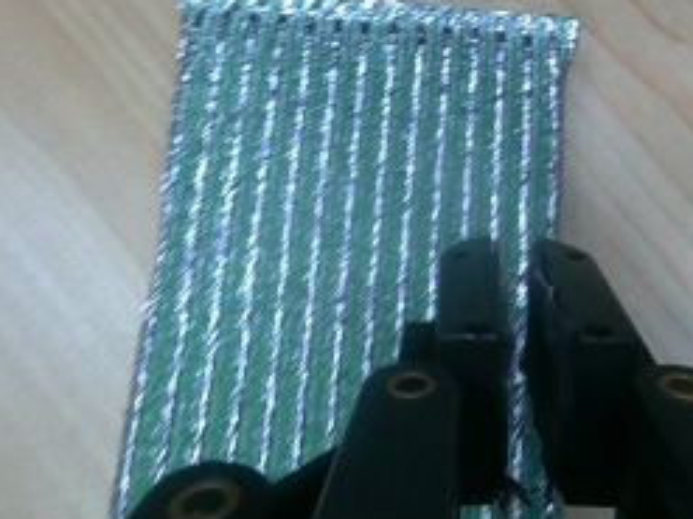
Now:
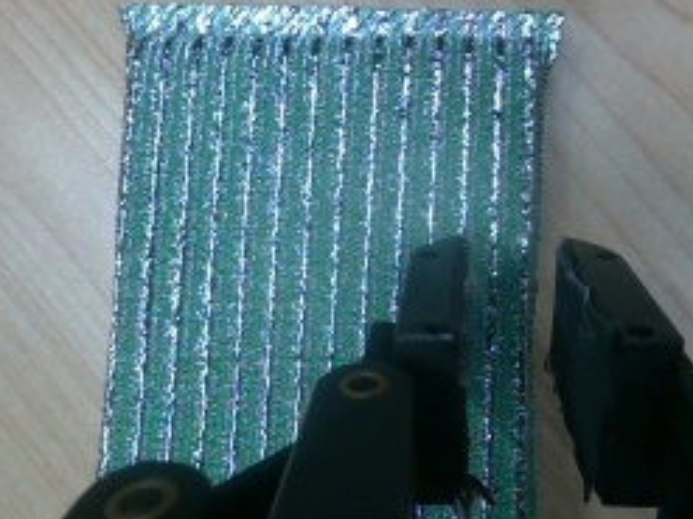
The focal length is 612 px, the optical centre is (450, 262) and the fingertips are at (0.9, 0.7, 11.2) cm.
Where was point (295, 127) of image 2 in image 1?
[344, 95]
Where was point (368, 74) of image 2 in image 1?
[412, 53]
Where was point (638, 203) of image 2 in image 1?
[639, 189]
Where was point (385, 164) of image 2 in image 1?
[427, 129]
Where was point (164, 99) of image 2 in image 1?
[220, 62]
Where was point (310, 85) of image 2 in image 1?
[359, 59]
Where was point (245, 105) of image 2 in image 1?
[298, 71]
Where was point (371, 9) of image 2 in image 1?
[414, 3]
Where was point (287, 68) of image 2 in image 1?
[338, 44]
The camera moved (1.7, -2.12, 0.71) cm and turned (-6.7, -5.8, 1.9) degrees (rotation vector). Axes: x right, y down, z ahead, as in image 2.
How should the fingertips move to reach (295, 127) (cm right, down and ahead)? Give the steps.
In image 1: (344, 95)
Lens distortion: small
Corrected for the turn = (344, 95) rotated by (6.7, 5.8, -1.9) degrees = (397, 21)
Shift in y = 21 - 127 = -106 px
Pixels from centre = 21 - 262 = -241 px
Depth = (focal length × move down - pixels from centre × move ahead) / shift = (612 × (-2.12) - (-241) × 0.71) / (-106) = (-1297.44 - (-171.11)) / (-106) = -1126.33 / (-106) = 10.6 cm
Right of the camera = (x - centre x) × depth / focal length = (295 - 450) × 10.6 / 612 = -2.7 cm
Down from the camera = (y - centre y) × depth / focal length = (127 - 262) × 10.6 / 612 = -2.3 cm
Offset = (right, down, depth) - fingertips = (-2.7, -2.3, 10.6) - (0.9, 0.7, 11.2) = (-3.6, -3.0, -0.6) cm
Would closing now pinch that exact spot? no
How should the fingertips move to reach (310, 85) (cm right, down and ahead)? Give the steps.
In image 1: (359, 59)
Lens distortion: small
Corrected for the turn = (359, 59) rotated by (6.7, 5.8, -1.9) degrees = (411, -19)
Shift in y = -19 - 85 = -104 px
Pixels from centre = -19 - 262 = -281 px
Depth = (focal length × move down - pixels from centre × move ahead) / shift = (612 × (-2.12) - (-281) × 0.71) / (-104) = (-1297.44 - (-199.51)) / (-104) = -1097.93 / (-104) = 10.6 cm
Right of the camera = (x - centre x) × depth / focal length = (310 - 450) × 10.6 / 612 = -2.4 cm
Down from the camera = (y - centre y) × depth / focal length = (85 - 262) × 10.6 / 612 = -3.1 cm
Offset = (right, down, depth) - fingertips = (-2.4, -3.1, 10.6) - (0.9, 0.7, 11.2) = (-3.3, -3.8, -0.6) cm
Would closing now pinch that exact spot? no
